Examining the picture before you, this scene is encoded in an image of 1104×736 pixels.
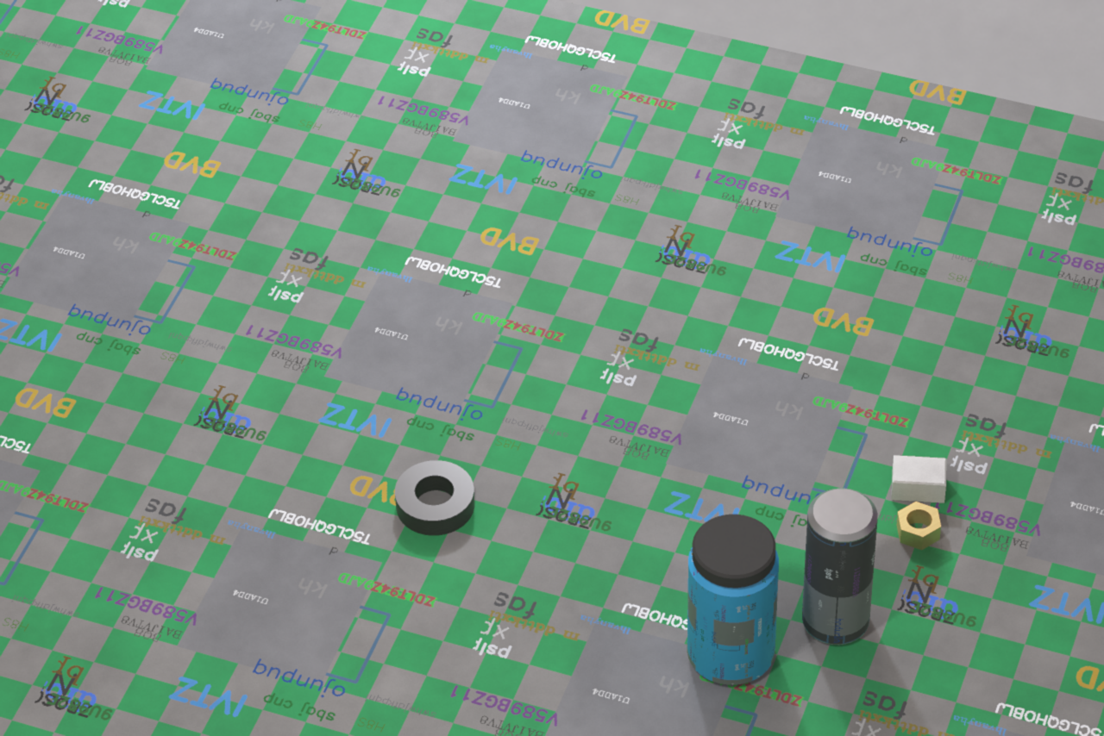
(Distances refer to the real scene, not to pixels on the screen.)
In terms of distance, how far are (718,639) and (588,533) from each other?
0.639 feet

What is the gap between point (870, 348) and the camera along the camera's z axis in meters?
2.825

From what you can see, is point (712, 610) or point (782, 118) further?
point (782, 118)

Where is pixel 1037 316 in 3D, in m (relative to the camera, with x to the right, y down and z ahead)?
(0.413, -0.044, 2.846)

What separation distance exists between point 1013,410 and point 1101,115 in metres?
1.350

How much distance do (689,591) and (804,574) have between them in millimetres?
104

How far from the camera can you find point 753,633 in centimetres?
253.9

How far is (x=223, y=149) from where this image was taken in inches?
118.39

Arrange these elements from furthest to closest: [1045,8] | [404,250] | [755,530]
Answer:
[1045,8], [404,250], [755,530]

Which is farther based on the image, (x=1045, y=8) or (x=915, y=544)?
(x=1045, y=8)

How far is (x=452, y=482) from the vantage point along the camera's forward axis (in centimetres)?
270.9

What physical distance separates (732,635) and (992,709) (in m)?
0.212

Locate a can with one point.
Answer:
[839, 565]

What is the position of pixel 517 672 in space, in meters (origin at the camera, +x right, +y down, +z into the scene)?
(-0.027, 0.237, 2.601)

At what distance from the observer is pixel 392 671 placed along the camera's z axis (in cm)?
260.4

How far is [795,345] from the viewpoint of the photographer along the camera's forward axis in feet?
9.284

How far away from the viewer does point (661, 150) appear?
2.994 metres

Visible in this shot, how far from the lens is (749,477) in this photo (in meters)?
2.731
